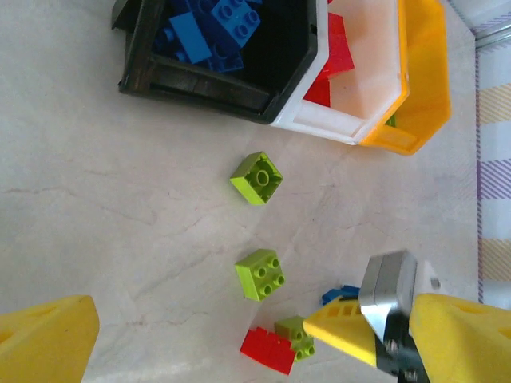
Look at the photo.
How much approach distance remains between the fingertips and the blue lego at column 180, row 39?
A) 16 centimetres B) 120 centimetres C) 61 centimetres D) 31 centimetres
A
How much approach distance remains between the fingertips and the lime brick at column 259, row 271?
A) 1 centimetre B) 13 centimetres C) 6 centimetres D) 3 centimetres
B
Is the blue lego at column 180, row 39 located at the right of the gripper, in this picture?
A) Yes B) No
B
I want to point straight at the blue lego at column 180, row 39. In my camera view, up or down?
A) down B) up
B
